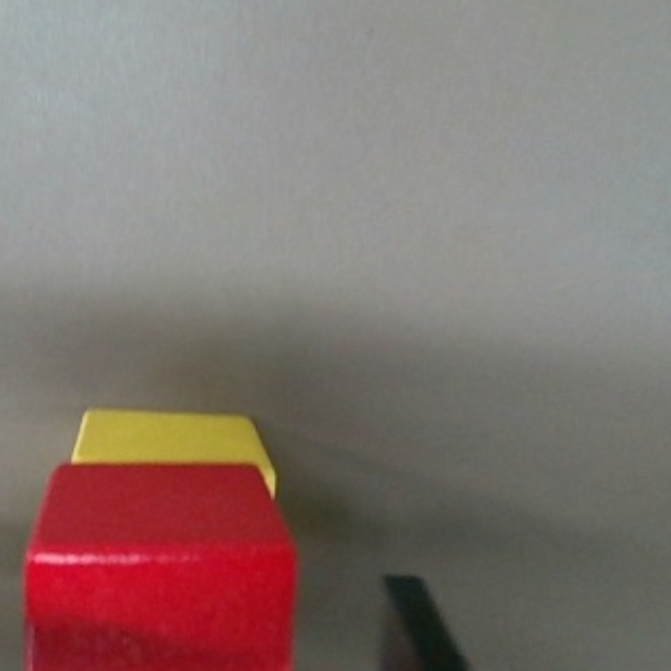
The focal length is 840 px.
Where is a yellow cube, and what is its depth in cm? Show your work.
Pixel: (174, 438)
Endpoints: (81, 427), (269, 458)
Span in pixels = sqrt((269 - 81)^2 + (458 - 427)^2) = 191 px
Physical span ≈ 5.2 cm
Depth = focal length * physical span / span in pixels = 840 * 5.2 / 191 = 22.9 cm
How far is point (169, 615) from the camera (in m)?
0.157
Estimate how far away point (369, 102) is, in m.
0.242
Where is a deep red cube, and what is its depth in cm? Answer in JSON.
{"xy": [156, 643], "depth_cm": 15.8}
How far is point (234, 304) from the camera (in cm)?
24.6
